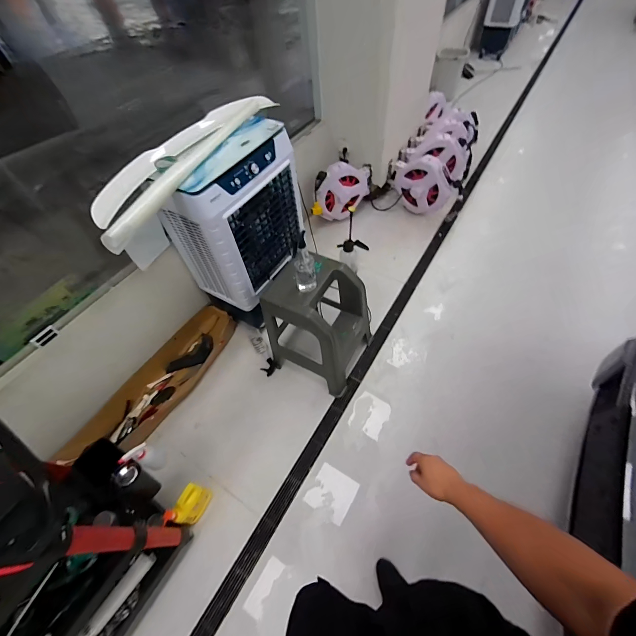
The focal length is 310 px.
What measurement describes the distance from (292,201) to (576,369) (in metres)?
1.90

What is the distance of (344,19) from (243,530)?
9.674 feet

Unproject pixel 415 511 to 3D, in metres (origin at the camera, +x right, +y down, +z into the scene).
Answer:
(0.461, 0.909, 1.440)

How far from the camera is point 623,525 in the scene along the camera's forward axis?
2.492ft

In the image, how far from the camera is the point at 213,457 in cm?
152.3

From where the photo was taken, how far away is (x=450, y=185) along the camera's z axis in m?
2.28

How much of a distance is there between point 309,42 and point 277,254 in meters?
1.56

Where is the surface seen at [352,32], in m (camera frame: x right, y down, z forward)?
(0.222, -1.814, 1.948)

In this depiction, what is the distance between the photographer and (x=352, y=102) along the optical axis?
7.334 feet

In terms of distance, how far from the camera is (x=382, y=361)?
1850mm

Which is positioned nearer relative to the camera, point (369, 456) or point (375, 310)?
point (369, 456)

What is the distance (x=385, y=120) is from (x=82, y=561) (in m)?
2.80

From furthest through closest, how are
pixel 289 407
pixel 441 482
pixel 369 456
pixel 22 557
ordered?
pixel 289 407
pixel 369 456
pixel 22 557
pixel 441 482

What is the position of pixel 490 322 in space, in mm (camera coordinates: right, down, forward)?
(1157, 28, 2049)

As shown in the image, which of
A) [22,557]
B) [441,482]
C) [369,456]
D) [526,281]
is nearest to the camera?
[441,482]

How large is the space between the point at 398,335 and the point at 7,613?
6.147 feet

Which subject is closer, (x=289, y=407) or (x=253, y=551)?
(x=253, y=551)

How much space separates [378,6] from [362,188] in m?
1.02

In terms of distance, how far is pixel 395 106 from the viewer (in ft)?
7.17

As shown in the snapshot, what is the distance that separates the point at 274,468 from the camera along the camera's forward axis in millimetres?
1598

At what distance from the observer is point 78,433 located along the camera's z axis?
1538 mm

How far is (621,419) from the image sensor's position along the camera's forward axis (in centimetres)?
92.2

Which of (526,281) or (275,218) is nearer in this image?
(275,218)
